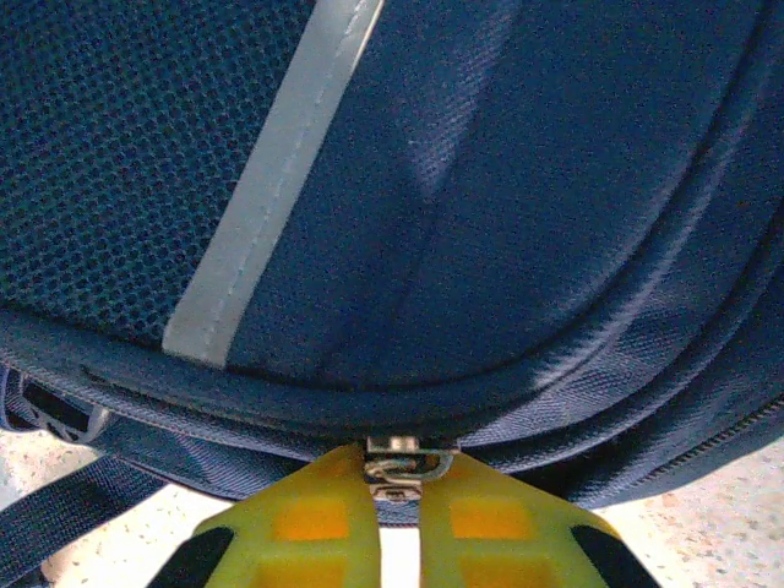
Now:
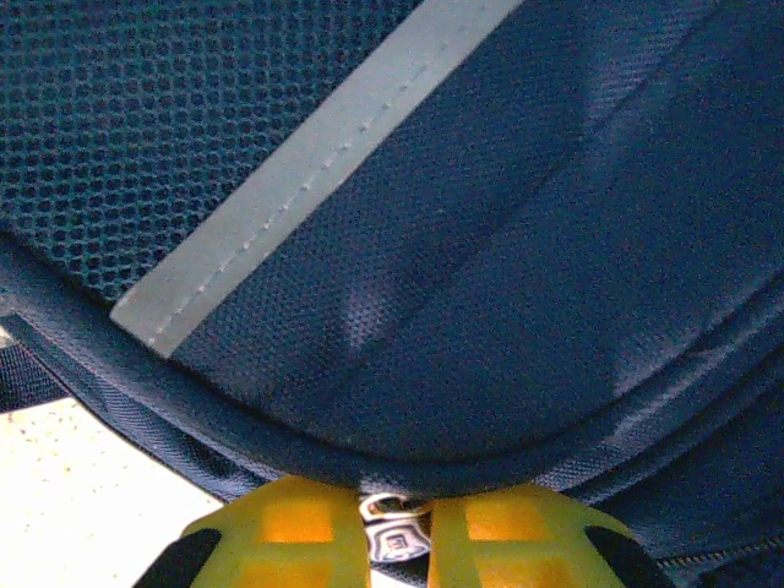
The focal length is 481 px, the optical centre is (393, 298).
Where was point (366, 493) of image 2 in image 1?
moved
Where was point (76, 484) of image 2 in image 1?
hidden
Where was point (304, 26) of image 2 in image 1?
[219, 42]
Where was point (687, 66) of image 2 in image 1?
out of view
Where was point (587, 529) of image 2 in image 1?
on the gripper
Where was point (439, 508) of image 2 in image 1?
on the gripper
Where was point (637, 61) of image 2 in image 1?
out of view
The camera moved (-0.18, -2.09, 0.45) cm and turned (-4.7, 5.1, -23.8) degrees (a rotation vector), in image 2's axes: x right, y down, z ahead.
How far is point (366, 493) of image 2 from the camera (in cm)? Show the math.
Same point in image 1: it moved, so can't triangulate
Depth by eye: about 7.2 cm
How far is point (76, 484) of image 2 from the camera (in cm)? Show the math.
Same point in image 1: hidden, so can't triangulate
Depth by eye: about 17.7 cm
